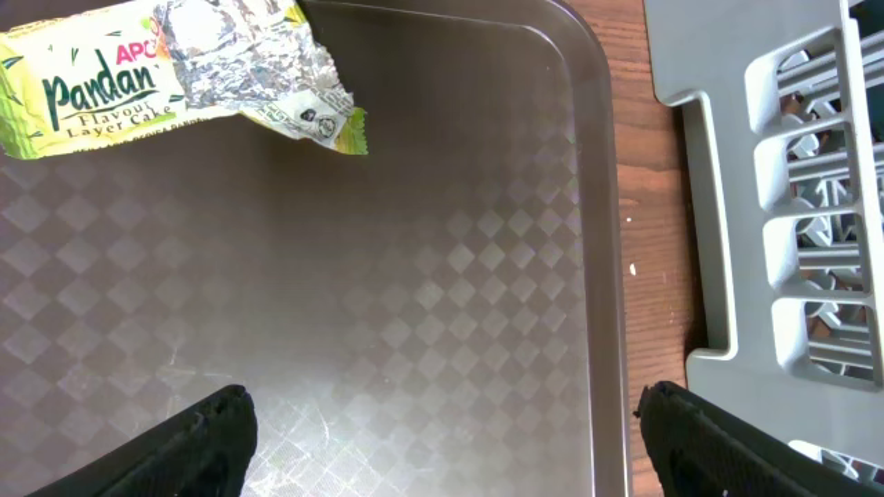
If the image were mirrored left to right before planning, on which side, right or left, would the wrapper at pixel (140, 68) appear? right
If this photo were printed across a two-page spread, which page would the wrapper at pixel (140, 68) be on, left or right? left
